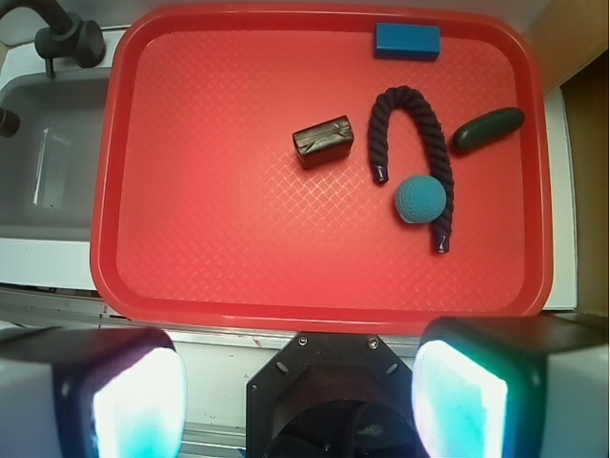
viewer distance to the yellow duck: Yellow duck not found.
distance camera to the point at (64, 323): 0.291 m.
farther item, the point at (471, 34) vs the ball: The point at (471, 34).
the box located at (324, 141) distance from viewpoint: 0.256 m.
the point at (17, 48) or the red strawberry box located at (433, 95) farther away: Not visible.
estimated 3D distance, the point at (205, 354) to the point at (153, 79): 0.271 m.
